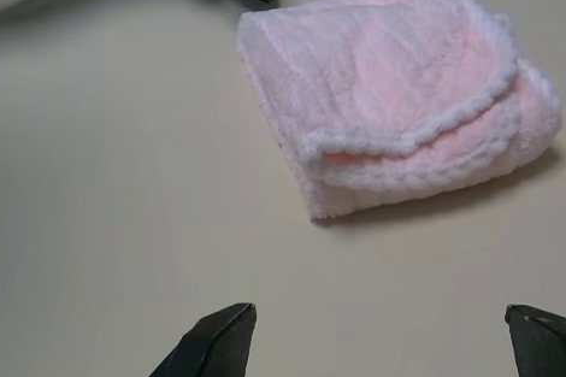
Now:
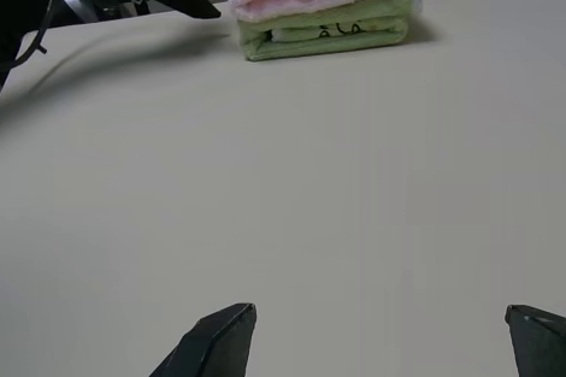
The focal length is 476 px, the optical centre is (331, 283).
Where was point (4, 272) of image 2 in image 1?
[38, 132]
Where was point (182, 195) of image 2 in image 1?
[200, 67]
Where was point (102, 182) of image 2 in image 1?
[121, 53]
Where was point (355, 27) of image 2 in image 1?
out of view
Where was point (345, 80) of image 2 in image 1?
out of view
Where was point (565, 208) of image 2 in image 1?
out of view
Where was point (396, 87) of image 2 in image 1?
out of view
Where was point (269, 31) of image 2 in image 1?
out of view
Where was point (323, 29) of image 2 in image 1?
out of view
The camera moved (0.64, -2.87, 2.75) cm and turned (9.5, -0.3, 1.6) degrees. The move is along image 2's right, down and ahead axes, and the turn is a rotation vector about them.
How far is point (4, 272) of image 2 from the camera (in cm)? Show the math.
Match in image 1: (38, 132)
Lens distortion: small
Corrected for the turn = (38, 132) rotated by (-9.5, 0.3, -1.6) degrees = (49, 223)
Disparity in y = 223 − 272 = -49 px
Pixels from centre = 223 − 283 = -60 px
Depth = (focal length × move down − pixels from centre × move ahead) / disparity = (476 × (-2.87) − (-60) × 2.75) / (-49) = (-1366.12 − (-165)) / (-49) = -1201.12 / (-49) = 24.5 cm
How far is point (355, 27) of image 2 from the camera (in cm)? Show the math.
Match in image 1: out of view, so can't triangulate
Estimated depth ≈ 45.5 cm
